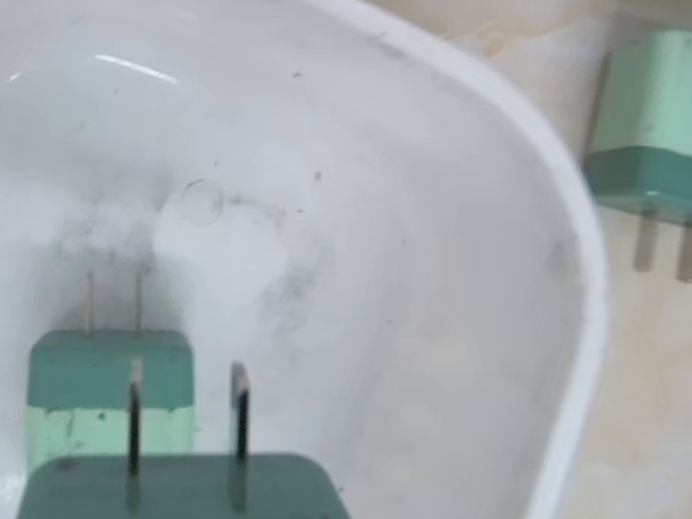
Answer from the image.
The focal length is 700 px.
Input: Determine the distance from point [588, 4] to point [233, 139]. [cm] A rough figure will do.
Output: 11 centimetres
Input: Point [48, 219] is how far from the camera? [cm] A rough figure will do.
Output: 18 centimetres
Input: Distance of point [268, 171] from the lens? [cm] A rough figure will do.
Output: 20 centimetres
Input: Looking at this photo, what's the depth of point [38, 249]? [cm] A rough figure will do.
Output: 18 centimetres
Input: depth of point [182, 189]
[cm] A rough figure will do.
Output: 19 centimetres
Input: How much distance separates the camera from point [588, 4]? [cm] A rough figure will do.
Output: 22 centimetres
Input: Give an estimate of the distance between point [38, 249] and point [268, 171]. [cm] A rough figure will do.
Output: 7 centimetres
